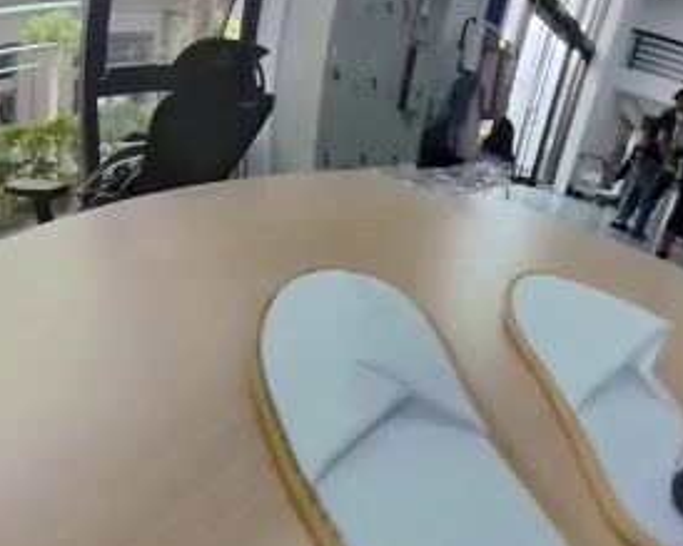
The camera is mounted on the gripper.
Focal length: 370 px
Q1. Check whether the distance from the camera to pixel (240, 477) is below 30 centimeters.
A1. yes

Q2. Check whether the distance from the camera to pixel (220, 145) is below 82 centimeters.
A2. no

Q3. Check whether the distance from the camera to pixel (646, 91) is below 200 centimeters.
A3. no

